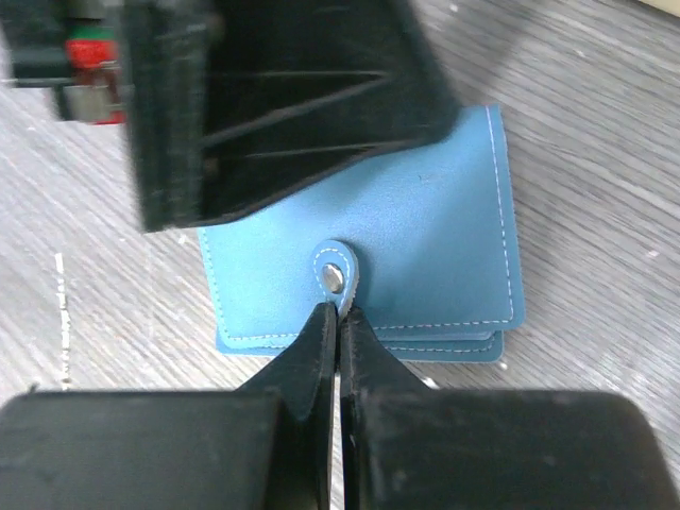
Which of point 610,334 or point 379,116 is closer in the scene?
point 379,116

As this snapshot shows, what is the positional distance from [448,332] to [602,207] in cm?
6.2

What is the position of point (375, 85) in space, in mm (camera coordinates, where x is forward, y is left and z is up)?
(100, -8, 37)

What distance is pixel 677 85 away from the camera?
0.134 meters

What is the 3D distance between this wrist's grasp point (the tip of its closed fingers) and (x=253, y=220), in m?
0.042

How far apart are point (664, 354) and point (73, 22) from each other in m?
0.170

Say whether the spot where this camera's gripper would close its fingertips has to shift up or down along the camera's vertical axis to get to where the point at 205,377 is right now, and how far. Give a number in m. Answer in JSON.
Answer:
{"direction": "down", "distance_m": 0.031}

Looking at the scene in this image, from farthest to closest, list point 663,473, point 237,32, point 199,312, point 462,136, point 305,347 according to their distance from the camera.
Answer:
point 199,312 → point 462,136 → point 305,347 → point 237,32 → point 663,473

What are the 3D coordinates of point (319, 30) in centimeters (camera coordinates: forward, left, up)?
(8.4, 0.4, 4.1)

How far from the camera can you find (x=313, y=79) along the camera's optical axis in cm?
9.1

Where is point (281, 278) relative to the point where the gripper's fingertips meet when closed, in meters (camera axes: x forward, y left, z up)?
(0.002, 0.018, 0.012)

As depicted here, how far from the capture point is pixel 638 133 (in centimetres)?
13.7

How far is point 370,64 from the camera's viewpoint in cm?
9.4

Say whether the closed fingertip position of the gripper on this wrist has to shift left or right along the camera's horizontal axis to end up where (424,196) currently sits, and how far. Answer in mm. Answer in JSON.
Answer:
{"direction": "right", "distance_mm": 26}

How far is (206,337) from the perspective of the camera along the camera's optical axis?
192 mm

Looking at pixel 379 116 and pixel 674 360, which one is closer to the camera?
pixel 379 116

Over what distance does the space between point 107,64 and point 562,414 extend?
0.095 m

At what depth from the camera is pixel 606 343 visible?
0.140m

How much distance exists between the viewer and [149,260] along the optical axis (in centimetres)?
20.3

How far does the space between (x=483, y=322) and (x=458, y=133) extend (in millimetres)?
56

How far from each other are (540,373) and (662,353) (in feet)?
0.115

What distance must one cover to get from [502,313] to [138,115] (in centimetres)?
10.9

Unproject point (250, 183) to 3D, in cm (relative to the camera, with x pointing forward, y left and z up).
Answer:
(10.1, 2.0, 1.6)

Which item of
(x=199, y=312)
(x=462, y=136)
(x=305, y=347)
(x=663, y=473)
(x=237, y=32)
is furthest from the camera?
(x=199, y=312)

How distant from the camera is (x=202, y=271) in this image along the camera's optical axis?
0.631 feet

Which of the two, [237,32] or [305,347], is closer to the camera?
[237,32]

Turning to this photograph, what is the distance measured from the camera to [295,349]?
0.103 metres
